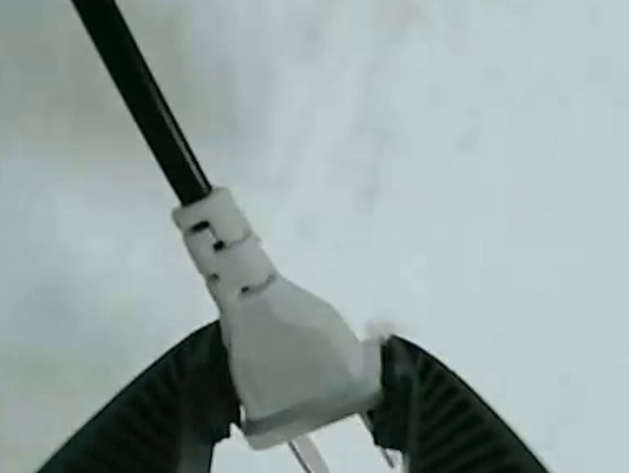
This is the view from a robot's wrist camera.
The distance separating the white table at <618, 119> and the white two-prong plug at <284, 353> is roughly 11.7cm.
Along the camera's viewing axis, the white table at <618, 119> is 18.9cm out.
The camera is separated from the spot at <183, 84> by 16.5cm.
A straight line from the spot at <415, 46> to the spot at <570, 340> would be 9.0cm long.
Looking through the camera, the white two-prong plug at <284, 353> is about 11.9cm away.
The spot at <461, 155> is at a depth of 18.3cm.
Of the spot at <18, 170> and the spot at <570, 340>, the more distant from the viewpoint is the spot at <570, 340>.
